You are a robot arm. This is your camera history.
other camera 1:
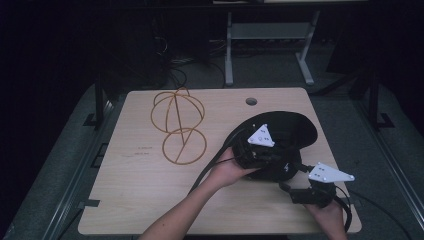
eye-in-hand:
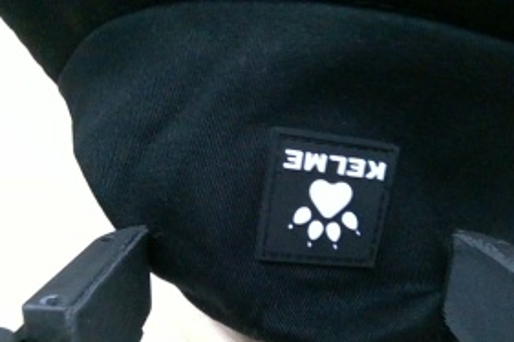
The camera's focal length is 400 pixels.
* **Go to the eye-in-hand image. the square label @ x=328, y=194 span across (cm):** 3
